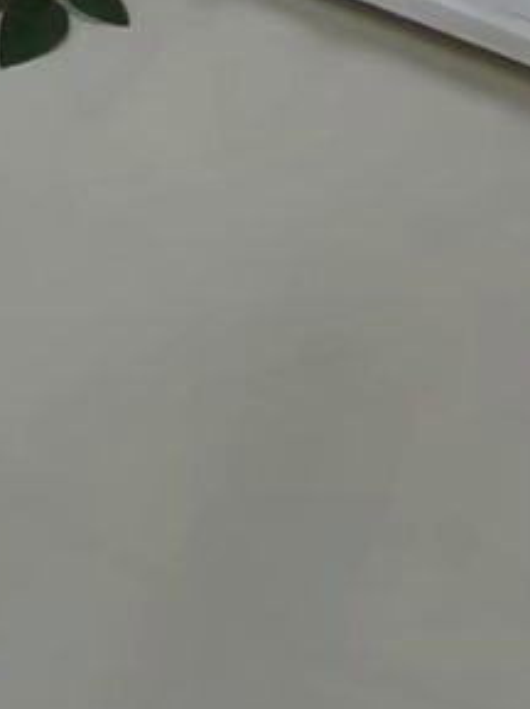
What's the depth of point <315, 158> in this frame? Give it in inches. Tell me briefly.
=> Around 24.5 in.
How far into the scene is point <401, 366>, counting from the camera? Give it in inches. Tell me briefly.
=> About 20.8 in from the camera.
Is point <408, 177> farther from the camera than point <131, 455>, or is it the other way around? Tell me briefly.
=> Point <408, 177> lies farther out.
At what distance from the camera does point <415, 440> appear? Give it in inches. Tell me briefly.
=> Looks like 19.8 in.
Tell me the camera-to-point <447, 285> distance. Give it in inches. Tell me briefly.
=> About 22.3 in from the camera.
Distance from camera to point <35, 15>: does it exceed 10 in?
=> yes
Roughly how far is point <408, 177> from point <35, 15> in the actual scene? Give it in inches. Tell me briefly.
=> Estimated: 11.3 in.
